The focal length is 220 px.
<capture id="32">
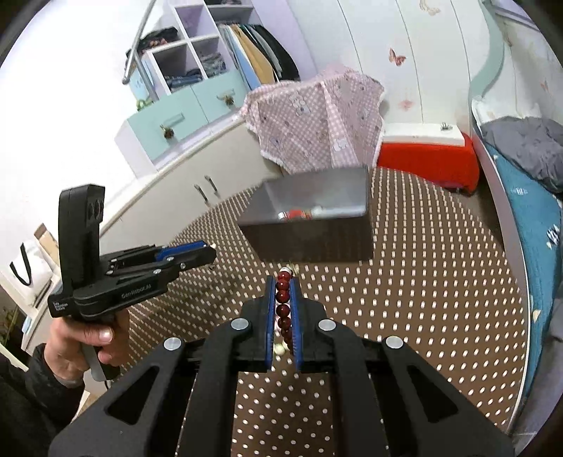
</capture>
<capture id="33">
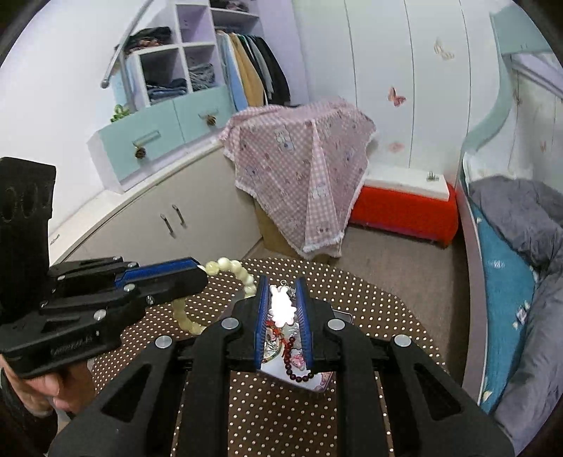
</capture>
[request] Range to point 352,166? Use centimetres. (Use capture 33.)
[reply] 114.0
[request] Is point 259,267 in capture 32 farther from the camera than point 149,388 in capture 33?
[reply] yes
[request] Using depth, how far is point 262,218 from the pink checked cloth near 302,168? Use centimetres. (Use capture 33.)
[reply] 47.0
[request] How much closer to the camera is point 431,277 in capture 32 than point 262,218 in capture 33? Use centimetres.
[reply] 110.7
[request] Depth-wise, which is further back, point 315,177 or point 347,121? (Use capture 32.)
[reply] point 347,121
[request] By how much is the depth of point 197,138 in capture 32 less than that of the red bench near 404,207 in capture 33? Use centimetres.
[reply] 19.0
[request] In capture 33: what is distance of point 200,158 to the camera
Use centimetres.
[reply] 88.7
